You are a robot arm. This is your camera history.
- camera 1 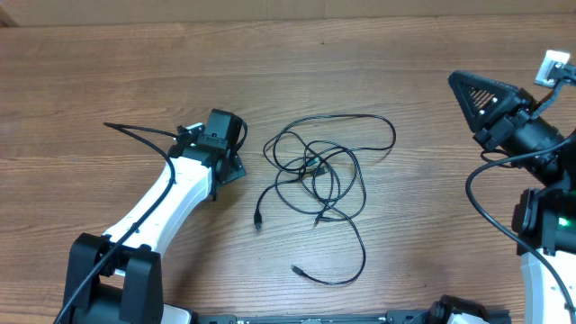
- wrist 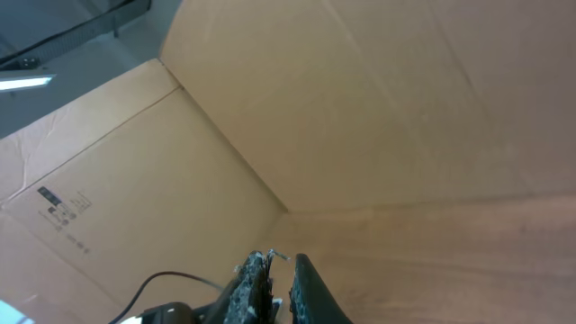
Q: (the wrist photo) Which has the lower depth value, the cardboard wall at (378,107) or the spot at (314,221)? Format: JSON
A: {"result": "cardboard wall at (378,107)"}
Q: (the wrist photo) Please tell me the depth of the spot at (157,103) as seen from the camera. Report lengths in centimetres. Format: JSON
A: {"result_cm": 107.1}
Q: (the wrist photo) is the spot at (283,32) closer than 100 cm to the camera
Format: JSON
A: {"result": true}
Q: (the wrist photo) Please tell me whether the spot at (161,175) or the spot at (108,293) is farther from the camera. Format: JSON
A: {"result": "spot at (161,175)"}
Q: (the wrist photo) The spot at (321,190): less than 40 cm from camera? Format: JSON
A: {"result": false}
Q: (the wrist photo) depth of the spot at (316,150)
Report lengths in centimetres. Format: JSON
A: {"result_cm": 82.4}
